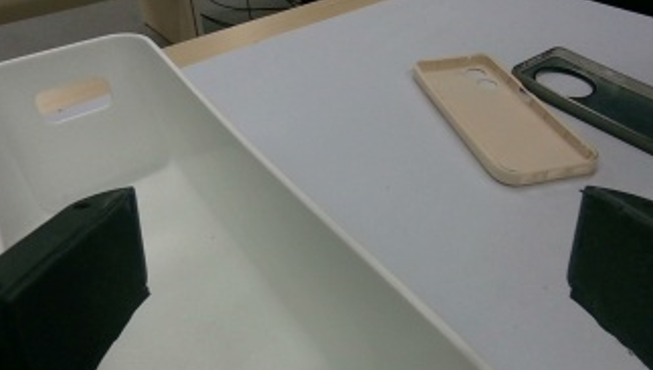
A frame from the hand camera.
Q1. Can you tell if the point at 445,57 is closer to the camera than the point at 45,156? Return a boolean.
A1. false

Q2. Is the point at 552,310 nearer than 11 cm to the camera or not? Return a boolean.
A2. false

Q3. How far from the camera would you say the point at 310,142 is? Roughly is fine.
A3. 34 cm

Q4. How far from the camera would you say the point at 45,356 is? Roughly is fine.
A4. 6 cm

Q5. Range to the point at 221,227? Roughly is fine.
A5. 27 cm

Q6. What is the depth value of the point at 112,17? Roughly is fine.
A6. 216 cm

